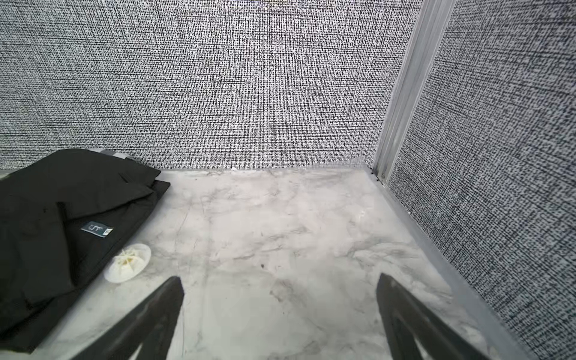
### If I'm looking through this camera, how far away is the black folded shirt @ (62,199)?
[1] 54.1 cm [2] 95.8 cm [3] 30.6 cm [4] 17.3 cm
[3] 30.6 cm

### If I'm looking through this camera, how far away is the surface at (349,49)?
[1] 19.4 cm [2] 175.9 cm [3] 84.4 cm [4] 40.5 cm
[4] 40.5 cm

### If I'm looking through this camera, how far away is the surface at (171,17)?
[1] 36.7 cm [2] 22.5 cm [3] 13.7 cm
[1] 36.7 cm

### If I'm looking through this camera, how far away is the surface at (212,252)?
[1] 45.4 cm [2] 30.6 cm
[2] 30.6 cm

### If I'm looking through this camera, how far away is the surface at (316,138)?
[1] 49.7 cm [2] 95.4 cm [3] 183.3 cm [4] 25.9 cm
[1] 49.7 cm

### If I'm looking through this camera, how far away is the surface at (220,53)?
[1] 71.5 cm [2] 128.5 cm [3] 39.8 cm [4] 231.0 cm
[3] 39.8 cm

